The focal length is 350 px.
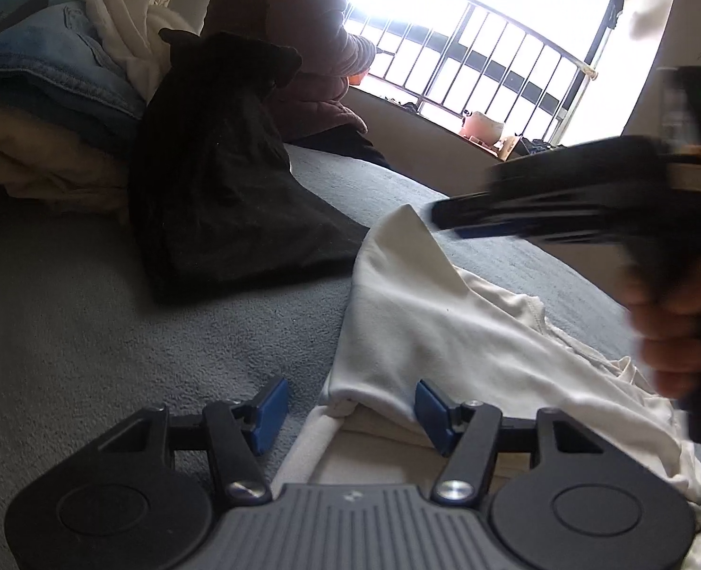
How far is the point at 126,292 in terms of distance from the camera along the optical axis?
15.6 cm

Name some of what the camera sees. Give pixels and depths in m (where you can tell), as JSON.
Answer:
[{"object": "barred window", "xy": [490, 53]}, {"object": "grey-blue bedspread", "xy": [112, 313], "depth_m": 0.141}, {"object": "black garment", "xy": [226, 195], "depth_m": 0.257}, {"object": "maroon jacket", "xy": [311, 76], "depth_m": 0.577}, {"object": "white garment", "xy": [443, 322], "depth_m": 0.206}]

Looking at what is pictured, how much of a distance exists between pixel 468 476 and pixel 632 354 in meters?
0.57

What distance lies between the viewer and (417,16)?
5.475ft

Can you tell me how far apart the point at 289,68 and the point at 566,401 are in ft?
1.04

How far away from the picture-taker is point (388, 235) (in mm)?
255

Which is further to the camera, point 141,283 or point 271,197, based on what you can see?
point 271,197

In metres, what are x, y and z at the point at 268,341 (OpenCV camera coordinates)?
(-0.041, 0.028, 0.172)

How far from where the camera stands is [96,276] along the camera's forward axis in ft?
0.51

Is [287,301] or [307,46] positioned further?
[307,46]

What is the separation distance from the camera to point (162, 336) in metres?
0.14

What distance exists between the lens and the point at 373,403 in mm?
140

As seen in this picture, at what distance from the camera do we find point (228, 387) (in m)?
0.14

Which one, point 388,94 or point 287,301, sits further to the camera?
point 388,94

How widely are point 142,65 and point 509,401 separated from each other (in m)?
0.34

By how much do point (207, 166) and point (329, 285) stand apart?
131 millimetres

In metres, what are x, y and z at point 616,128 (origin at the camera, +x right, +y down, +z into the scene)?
(1.167, -0.714, 1.114)

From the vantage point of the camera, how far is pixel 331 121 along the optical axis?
661mm
